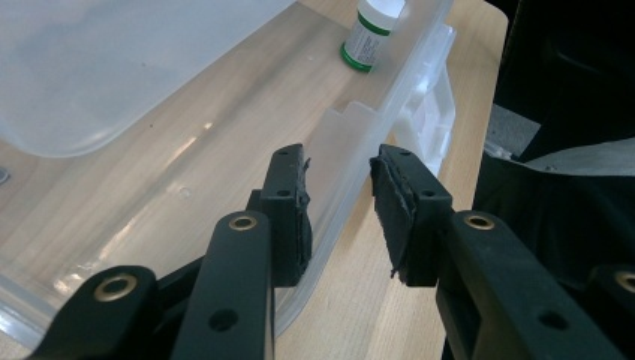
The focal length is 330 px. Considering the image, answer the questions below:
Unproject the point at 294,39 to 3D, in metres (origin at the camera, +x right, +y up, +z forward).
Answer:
(-0.021, 0.125, 0.290)

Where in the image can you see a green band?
[355,63]

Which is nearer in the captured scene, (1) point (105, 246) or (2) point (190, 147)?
(1) point (105, 246)

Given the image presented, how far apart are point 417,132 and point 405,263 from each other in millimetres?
81

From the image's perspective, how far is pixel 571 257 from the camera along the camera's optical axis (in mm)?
234

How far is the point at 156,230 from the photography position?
0.564 ft

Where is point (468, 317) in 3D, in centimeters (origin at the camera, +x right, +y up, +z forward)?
(3.2, -2.9, 7.0)

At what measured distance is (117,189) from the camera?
17.8cm

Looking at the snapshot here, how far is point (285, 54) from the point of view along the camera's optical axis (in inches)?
10.86

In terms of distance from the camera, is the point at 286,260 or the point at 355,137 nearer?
the point at 286,260

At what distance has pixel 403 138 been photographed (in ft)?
0.491

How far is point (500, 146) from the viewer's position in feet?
4.283

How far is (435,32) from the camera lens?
15.8 centimetres

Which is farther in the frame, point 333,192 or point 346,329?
point 346,329

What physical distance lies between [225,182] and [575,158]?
1.183 ft

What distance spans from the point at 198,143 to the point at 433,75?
0.475ft

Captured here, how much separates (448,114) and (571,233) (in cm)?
15.2

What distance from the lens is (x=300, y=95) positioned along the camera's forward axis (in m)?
0.255
